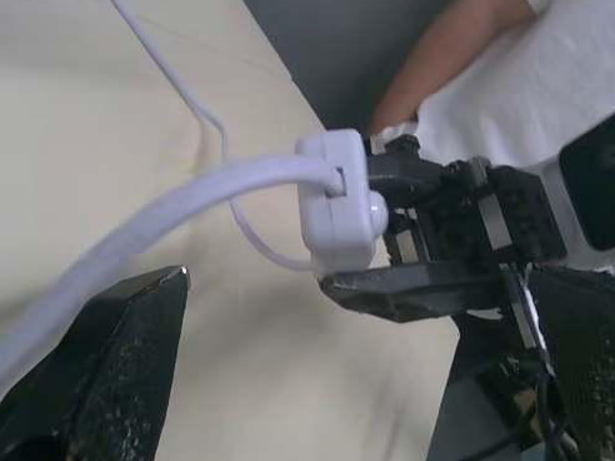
From the viewpoint of this photo, the surface at [549, 350] is 9.4 cm away.
Compared with the surface at [61, 406], the surface at [438, 218] is farther from the lens by 12.7 cm.
Weighing the surface at [81, 355] against the surface at [209, 282] for camera distance, the nearer is the surface at [81, 355].
